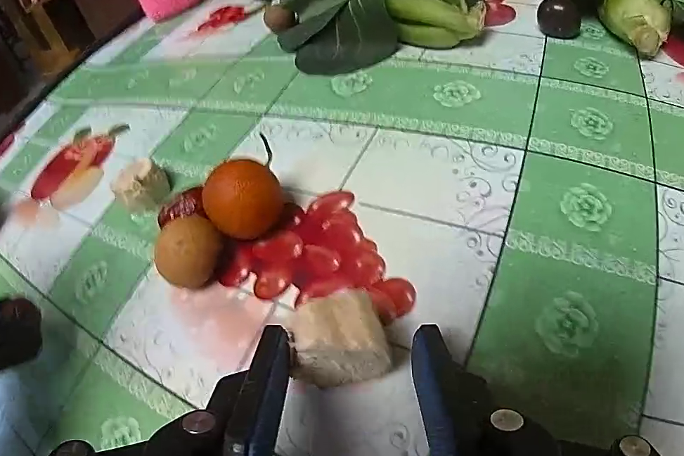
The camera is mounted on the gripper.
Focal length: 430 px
How wide is the beige block where the fingers would close on it?
A) 25 mm
B) 39 mm
A
Length of the straight line joining the dark plum at pixel (559, 17) and the beige block at pixel (340, 343)?
A) 362 mm
B) 591 mm
C) 963 mm
D) 222 mm
D
Who is nearer to the camera, the beige block or the dark plum?
A) the beige block
B) the dark plum
A
